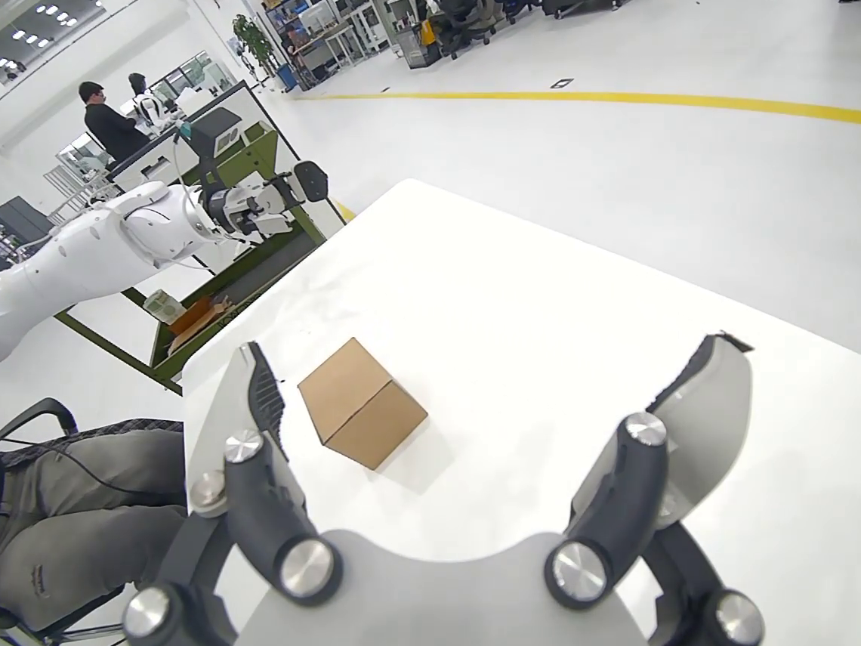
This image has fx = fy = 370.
Judging by eye, the cardboard at 361,414 is thirty-three centimetres from the camera.
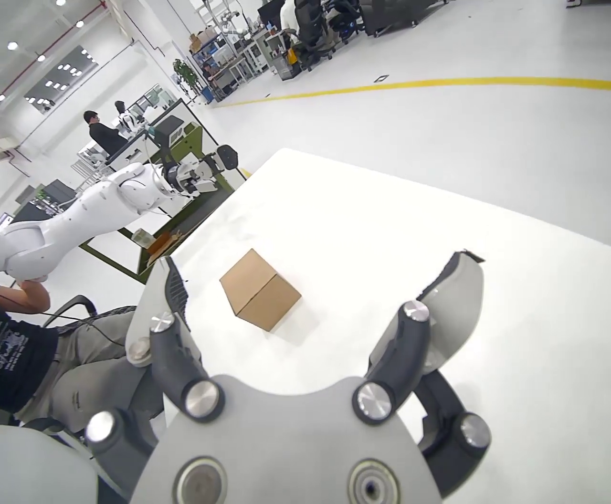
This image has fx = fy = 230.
Judging by eye, the cardboard at 259,296 is thirty-three centimetres from the camera.
